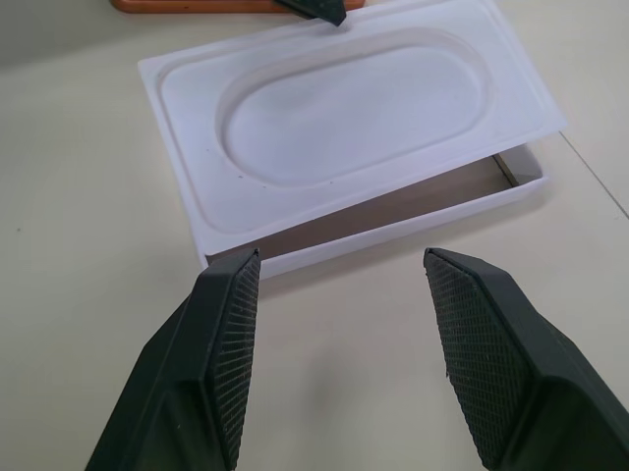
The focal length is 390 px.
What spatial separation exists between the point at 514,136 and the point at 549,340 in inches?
5.52

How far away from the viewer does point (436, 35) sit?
0.617 feet

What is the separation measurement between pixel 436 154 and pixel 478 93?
0.043 metres

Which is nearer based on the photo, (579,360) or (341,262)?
(579,360)

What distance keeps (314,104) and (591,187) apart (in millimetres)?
148

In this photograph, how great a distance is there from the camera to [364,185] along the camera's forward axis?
0.157 metres

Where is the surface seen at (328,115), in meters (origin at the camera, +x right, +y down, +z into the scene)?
(0.009, -0.053, 0.170)

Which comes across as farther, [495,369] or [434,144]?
[434,144]

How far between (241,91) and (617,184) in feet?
0.614

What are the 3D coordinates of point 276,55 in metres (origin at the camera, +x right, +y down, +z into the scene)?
(-0.015, -0.083, 0.177)

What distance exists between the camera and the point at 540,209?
0.605 feet

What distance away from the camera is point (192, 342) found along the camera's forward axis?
6.3cm

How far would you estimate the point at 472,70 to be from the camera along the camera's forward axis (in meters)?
0.184

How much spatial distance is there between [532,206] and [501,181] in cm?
1.9

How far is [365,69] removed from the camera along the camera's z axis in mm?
182

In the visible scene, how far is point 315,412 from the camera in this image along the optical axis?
12.1 cm

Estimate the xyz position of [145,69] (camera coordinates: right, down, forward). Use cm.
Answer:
(-7.2, -7.3, 16.9)

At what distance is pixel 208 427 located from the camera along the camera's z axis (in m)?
0.062

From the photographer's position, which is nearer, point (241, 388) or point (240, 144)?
point (241, 388)

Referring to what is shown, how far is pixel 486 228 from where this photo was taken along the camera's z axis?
17.4cm
